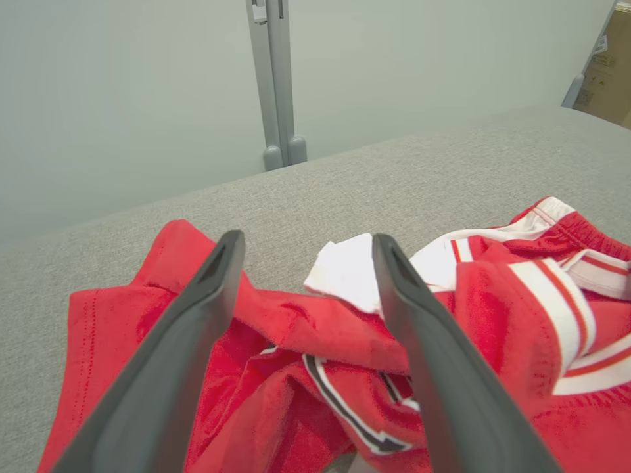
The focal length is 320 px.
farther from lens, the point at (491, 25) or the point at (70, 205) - the point at (491, 25)
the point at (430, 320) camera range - 3 inches
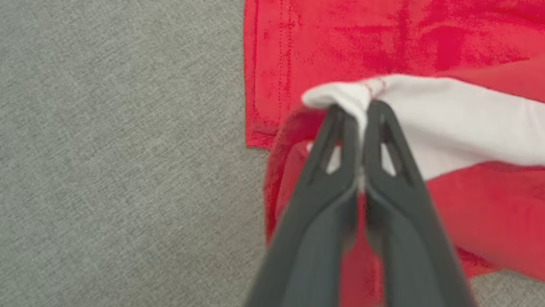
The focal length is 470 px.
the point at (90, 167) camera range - 10 inches
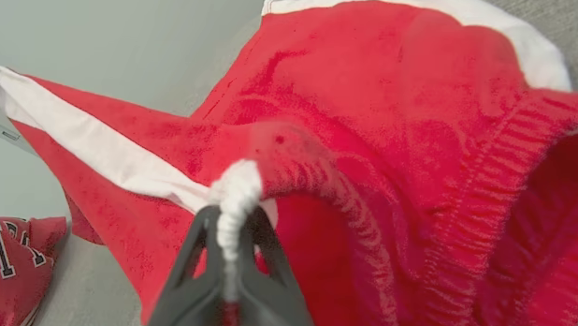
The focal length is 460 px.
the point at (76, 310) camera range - 14 inches
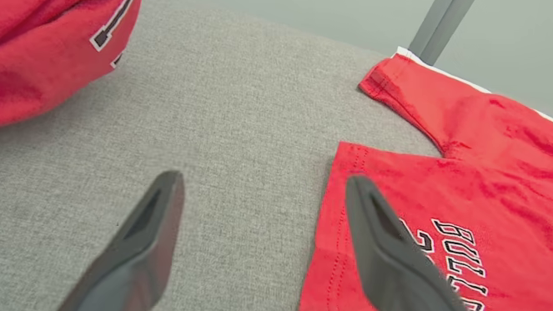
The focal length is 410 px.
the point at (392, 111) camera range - 13 inches
